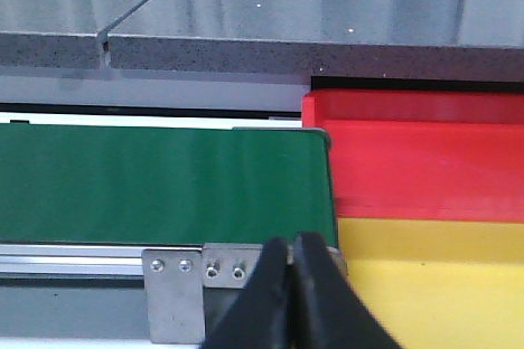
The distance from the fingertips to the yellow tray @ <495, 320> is 11.1 in.
